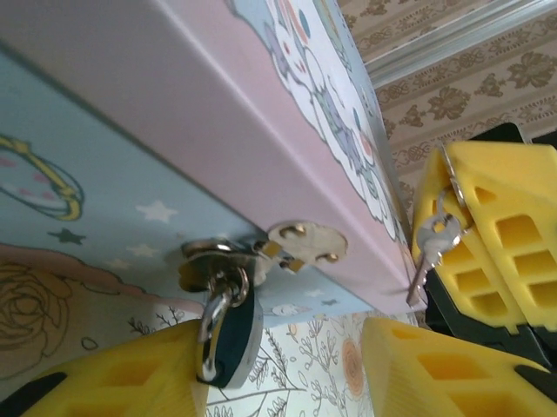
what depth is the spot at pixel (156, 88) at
39 mm
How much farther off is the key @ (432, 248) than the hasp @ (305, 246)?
40 mm
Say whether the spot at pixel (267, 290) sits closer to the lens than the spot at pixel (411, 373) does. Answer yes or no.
No
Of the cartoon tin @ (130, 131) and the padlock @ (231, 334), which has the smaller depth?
The cartoon tin
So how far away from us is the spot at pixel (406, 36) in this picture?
612 mm
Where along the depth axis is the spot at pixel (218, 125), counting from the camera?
42 mm
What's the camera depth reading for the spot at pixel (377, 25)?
574 mm
